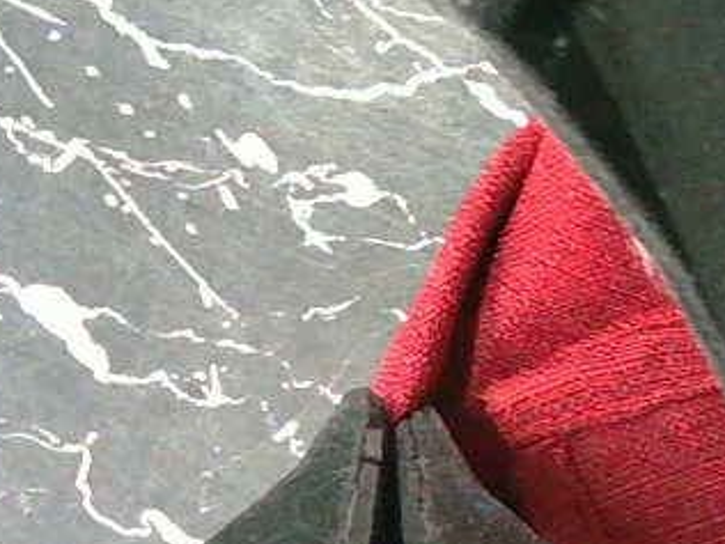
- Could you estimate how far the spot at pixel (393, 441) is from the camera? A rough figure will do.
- 0.14 m
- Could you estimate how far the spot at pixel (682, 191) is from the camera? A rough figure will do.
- 0.10 m
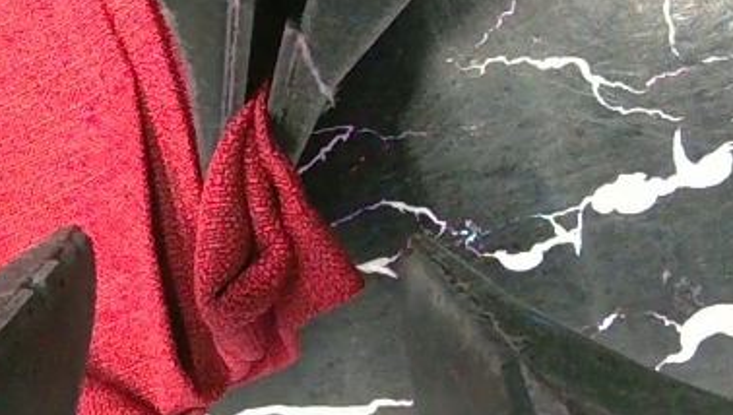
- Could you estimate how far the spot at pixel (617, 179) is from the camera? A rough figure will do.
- 0.19 m
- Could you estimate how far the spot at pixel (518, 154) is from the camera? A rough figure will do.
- 0.19 m
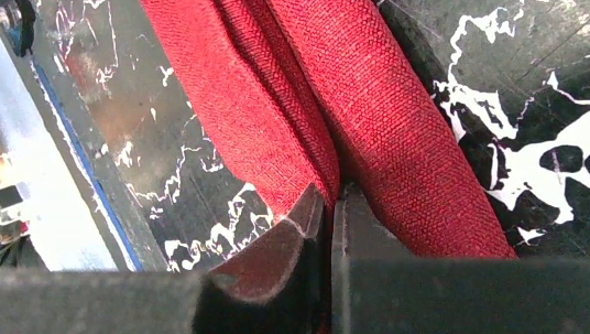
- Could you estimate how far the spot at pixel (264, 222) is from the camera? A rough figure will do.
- 0.21 m
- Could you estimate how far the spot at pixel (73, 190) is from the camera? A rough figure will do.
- 0.46 m
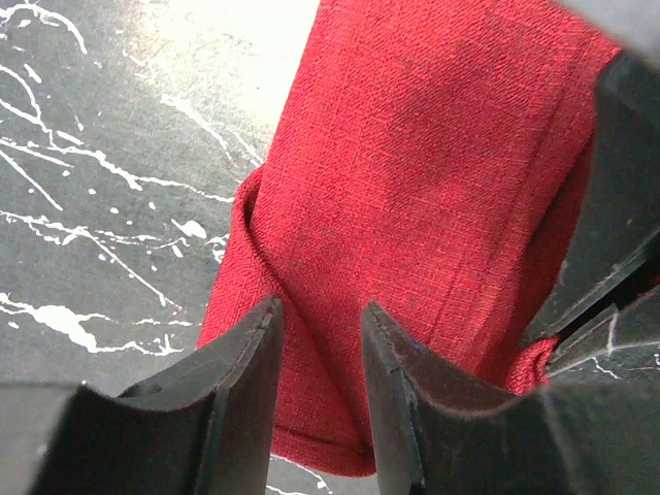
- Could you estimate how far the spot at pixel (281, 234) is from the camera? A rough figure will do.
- 0.15 m
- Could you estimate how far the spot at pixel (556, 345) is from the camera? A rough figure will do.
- 0.14 m
